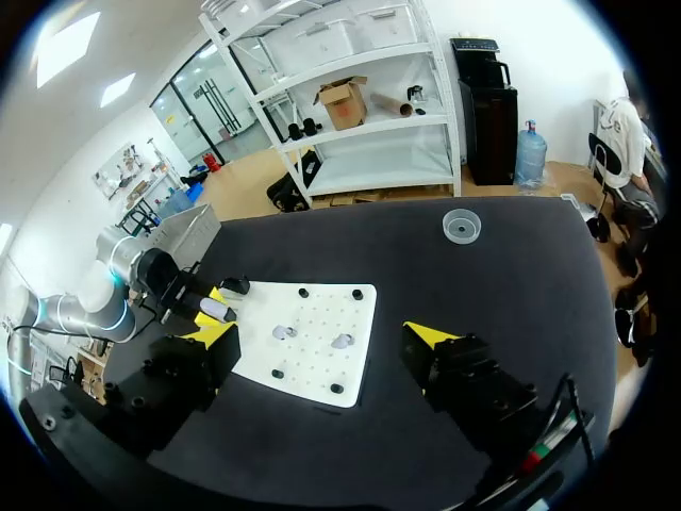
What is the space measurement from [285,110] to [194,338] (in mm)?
3419

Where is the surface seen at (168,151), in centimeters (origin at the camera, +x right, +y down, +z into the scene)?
(-333.0, -203.1, 353.8)

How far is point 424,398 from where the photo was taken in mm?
180

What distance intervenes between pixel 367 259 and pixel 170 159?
5.046 meters

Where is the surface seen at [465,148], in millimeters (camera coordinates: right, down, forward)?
(1111, -804, 1434)

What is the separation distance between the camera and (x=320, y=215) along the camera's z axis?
1.443 ft

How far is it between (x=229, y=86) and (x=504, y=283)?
4.037 meters

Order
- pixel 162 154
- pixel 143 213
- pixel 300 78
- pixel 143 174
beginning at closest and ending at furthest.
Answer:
1. pixel 300 78
2. pixel 143 213
3. pixel 143 174
4. pixel 162 154

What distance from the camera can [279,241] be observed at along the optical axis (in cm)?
43.7

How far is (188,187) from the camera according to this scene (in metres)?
3.561

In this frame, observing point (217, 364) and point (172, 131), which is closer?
point (217, 364)

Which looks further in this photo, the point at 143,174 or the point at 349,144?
the point at 143,174

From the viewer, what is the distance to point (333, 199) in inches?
66.74

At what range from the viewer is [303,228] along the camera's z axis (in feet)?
1.420

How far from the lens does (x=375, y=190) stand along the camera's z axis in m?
1.593

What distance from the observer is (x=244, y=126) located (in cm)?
327.4

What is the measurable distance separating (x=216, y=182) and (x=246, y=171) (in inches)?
29.69

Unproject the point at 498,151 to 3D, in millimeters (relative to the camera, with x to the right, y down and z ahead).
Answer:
(1072, -607, 1010)

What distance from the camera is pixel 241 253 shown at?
0.460m

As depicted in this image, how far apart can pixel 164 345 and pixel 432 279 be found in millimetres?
285

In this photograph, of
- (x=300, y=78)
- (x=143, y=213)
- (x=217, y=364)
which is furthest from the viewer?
(x=143, y=213)

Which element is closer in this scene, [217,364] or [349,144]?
[217,364]

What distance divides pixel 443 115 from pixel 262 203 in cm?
179.9
